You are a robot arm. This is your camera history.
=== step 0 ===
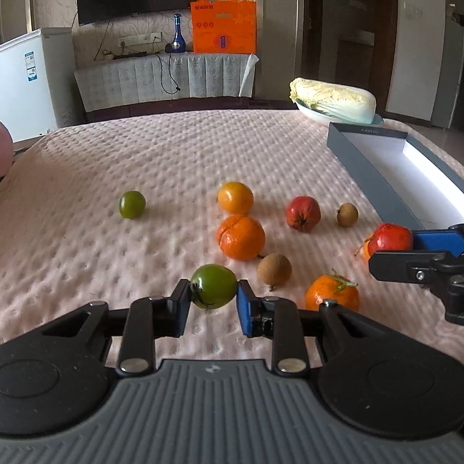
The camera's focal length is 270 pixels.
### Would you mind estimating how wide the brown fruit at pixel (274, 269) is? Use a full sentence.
The real-world width of the brown fruit at pixel (274, 269) is close to 0.027m.

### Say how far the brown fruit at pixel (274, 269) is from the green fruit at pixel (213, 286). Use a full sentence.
The segment joining the brown fruit at pixel (274, 269) and the green fruit at pixel (213, 286) has a length of 0.065m.

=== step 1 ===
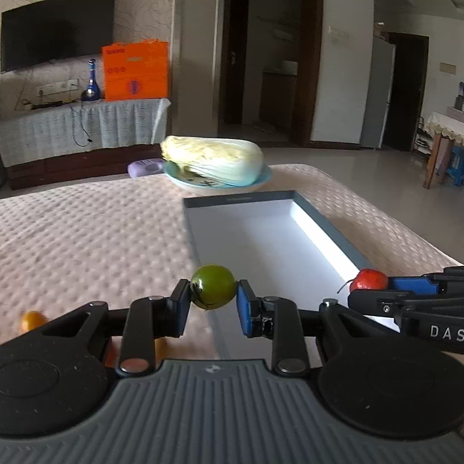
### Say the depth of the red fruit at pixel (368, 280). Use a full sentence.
From the viewpoint of this photo, the red fruit at pixel (368, 280) is 0.176m away.

